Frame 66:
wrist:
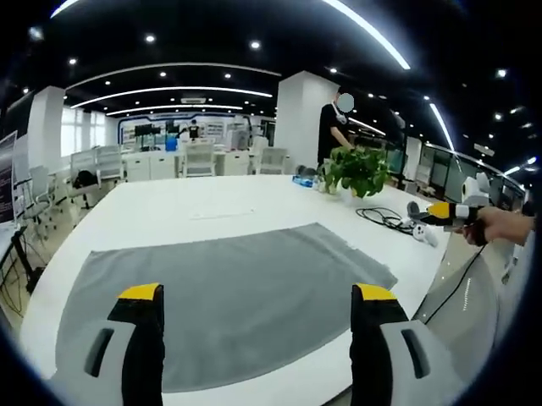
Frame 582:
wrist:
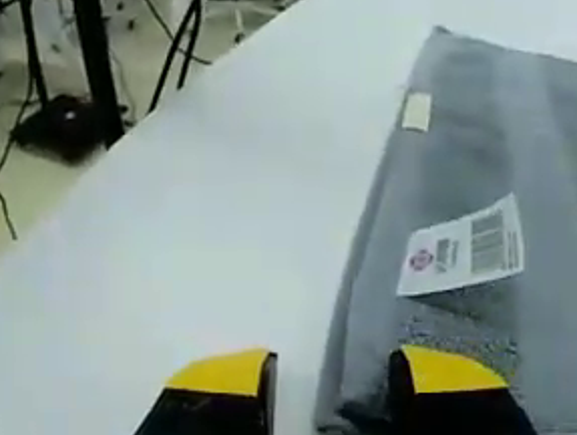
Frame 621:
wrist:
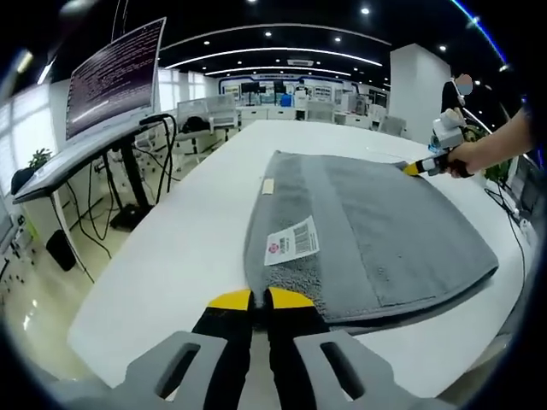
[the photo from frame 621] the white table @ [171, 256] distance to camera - 0.15 metres
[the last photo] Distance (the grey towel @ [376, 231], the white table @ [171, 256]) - 0.21 metres
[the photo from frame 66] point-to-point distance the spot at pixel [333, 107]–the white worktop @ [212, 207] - 1.70 metres
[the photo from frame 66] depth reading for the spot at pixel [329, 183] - 0.85 metres
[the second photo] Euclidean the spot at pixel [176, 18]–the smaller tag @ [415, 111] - 2.90 metres
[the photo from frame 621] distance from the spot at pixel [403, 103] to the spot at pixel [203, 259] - 4.15 metres
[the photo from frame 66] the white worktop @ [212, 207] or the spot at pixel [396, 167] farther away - The spot at pixel [396, 167]
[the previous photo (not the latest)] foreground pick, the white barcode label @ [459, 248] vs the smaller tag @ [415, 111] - The white barcode label
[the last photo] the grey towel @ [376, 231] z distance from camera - 0.17 metres
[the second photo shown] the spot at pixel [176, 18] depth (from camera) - 2.69 metres
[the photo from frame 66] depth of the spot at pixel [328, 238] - 0.51 metres
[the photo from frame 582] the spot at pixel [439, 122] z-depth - 0.24 metres
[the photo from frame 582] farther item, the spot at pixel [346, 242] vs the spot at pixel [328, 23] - The spot at pixel [328, 23]
